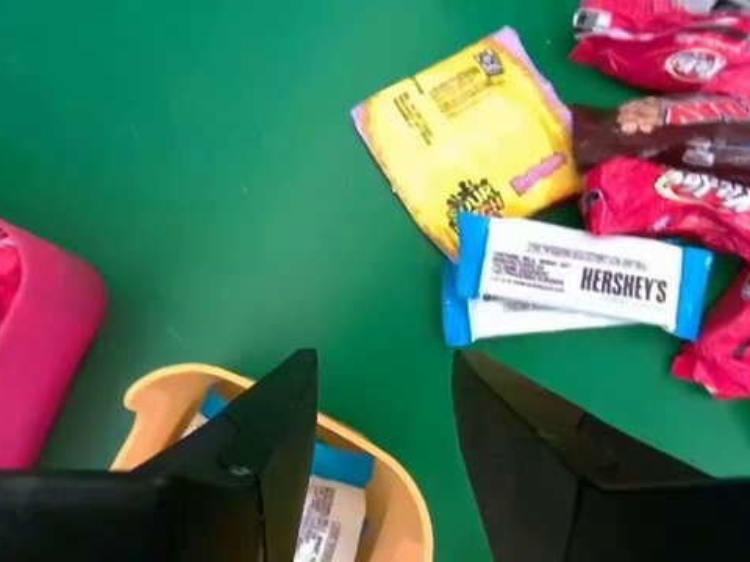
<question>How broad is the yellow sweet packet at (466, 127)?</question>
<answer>76 millimetres</answer>
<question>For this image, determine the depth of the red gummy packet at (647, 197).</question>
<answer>180 millimetres</answer>
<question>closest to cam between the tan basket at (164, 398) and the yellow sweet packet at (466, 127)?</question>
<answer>the tan basket</answer>
